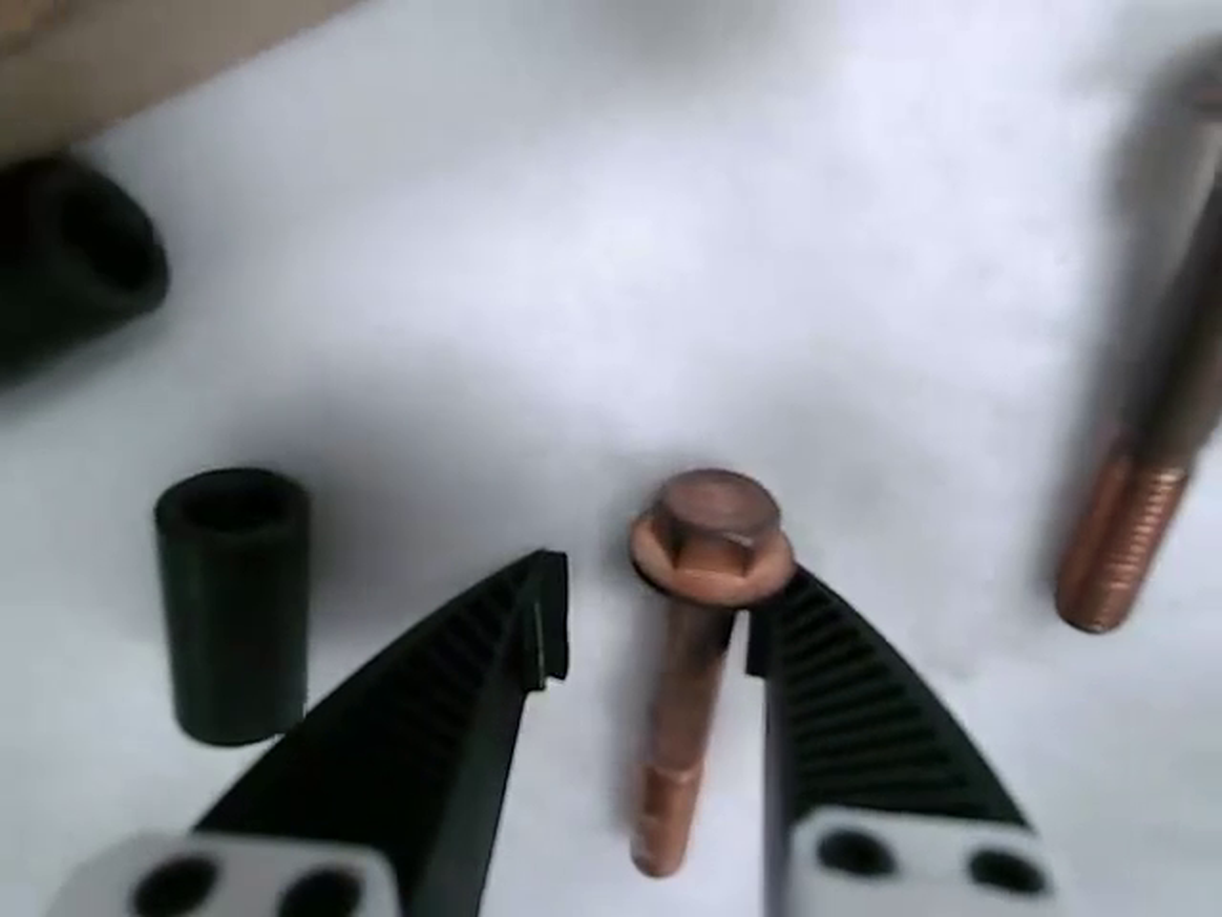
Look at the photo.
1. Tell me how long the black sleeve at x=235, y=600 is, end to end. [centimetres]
3.9 centimetres
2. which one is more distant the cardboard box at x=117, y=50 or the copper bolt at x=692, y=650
The copper bolt
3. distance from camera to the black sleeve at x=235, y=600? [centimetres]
10.7 centimetres
